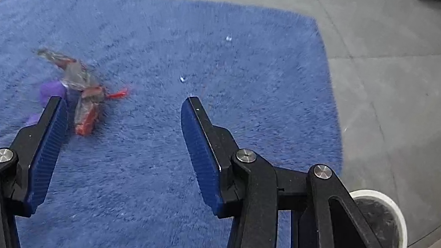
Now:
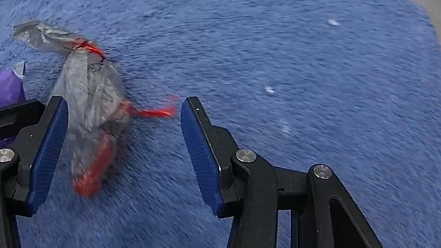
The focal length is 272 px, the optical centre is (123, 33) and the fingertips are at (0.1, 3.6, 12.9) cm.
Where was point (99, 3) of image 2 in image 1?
[77, 40]
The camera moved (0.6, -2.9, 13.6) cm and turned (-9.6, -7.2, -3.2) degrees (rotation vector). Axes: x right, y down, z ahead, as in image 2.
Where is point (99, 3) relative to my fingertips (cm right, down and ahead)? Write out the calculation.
Match in image 1: (77, 40)
Lens distortion: small
Without the rotation = (77, 40) rotated by (9.6, 7.2, 3.2) degrees = (112, -7)
Shift in x = 112 - 99 = 13 px
Pixels from centre = 112 - 123 = -11 px
Depth = (focal length * move right - pixels from centre * move ahead) / shift = (272 * 0.6 - (-11) * 13.6) / 13 = (163.2 - (-149.6)) / 13 = 312.8 / 13 = 24.1 cm
Right of the camera = (x - centre x) * depth / focal length = (99 - 123) * 24.1 / 272 = -2.1 cm
Down from the camera = (y - centre y) * depth / focal length = (3 - 33) * 24.1 / 272 = -2.7 cm
Offset = (right, down, depth) - fingertips = (-2.1, -2.7, 24.1) - (0.1, 3.6, 12.9) = (-2.2, -6.3, 11.2) cm
Between the fingers? no
